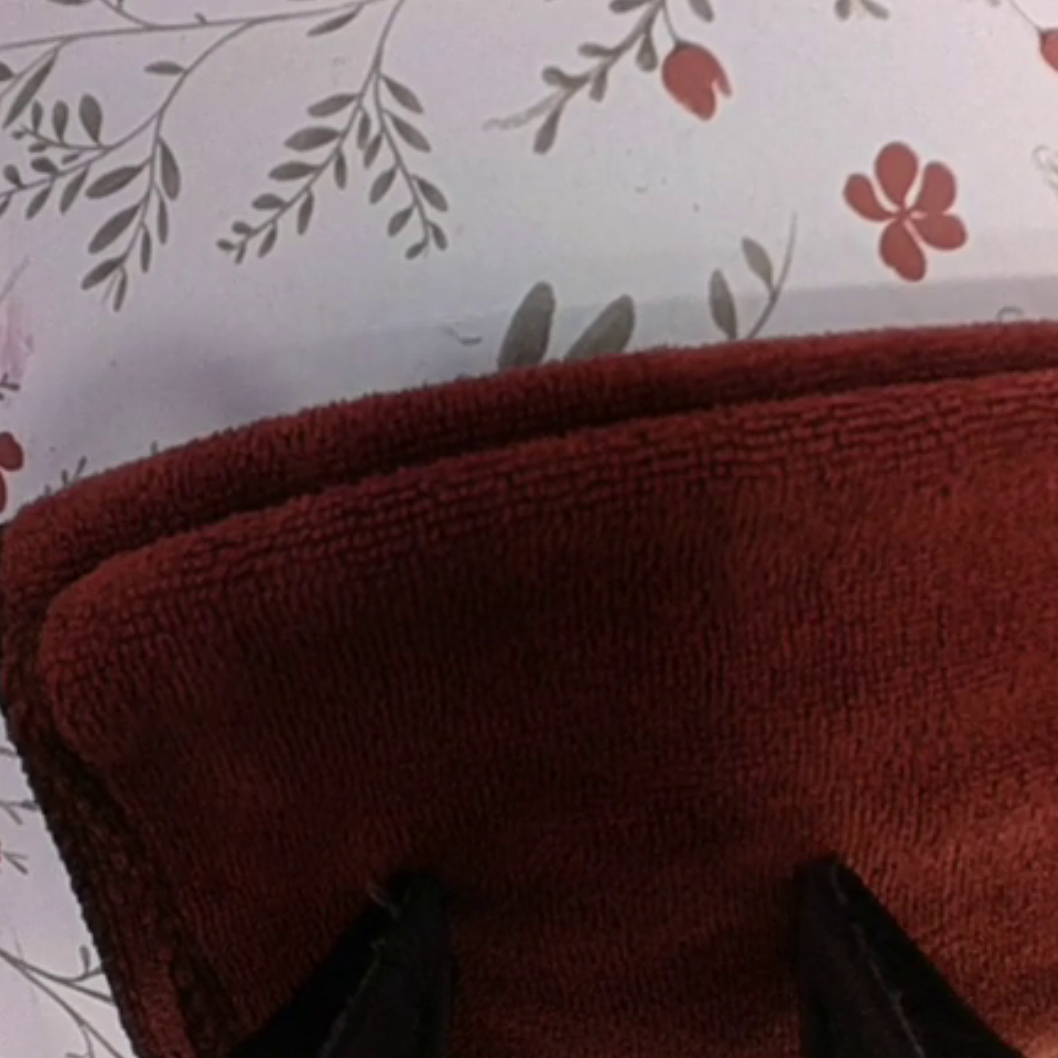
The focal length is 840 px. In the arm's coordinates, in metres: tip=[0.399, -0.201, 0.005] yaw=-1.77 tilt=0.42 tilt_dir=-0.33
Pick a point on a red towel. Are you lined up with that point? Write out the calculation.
Red towel: at (1022, 619)
Where the gripper would land: (621, 907)
Error right in the image ≈ 0.048 m
Error up in the image ≈ 0.035 m
Image right, in the arm's axes = (cos(yaw), sin(yaw)) = (cos(-1.77), sin(-1.77)) = (-0.198, -0.980)
Image up, in the arm's axes = (-sin(yaw), cos(yaw)) = (0.980, -0.198)
Move = error right · image right + error up · image up = 0.048 · (-0.198, -0.980) + 0.035 · (0.980, -0.198) = (0.025, -0.054) m
Target = tip + move = (0.399, -0.201) + (0.025, -0.054) = (0.424, -0.255) m
Distance to move = √(0.025² + (-0.054)²) = 0.060 m
Lined up (within 0.02 m)? 0.060 ≥ 0.02, so no
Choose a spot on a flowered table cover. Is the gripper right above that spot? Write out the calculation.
Flowered table cover: at (192, 170)
Where the gripper would land: (621, 907)
Error right in the image ≈ -0.054 m
Error up in the image ≈ 0.092 m
Image right, in the arm's axes = (cos(yaw), sin(yaw)) = (cos(-1.77), sin(-1.77)) = (-0.198, -0.980)
Image up, in the arm's axes = (-sin(yaw), cos(yaw)) = (0.980, -0.198)
Move = error right · image right + error up · image up = -0.054 · (-0.198, -0.980) + 0.092 · (0.980, -0.198) = (0.101, 0.035) m
Target = tip + move = (0.399, -0.201) + (0.101, 0.035) = (0.500, -0.166) m
Distance to move = √(0.101² + 0.035²) = 0.107 m
Lined up (within 0.02 m)? 0.107 ≥ 0.02, so no
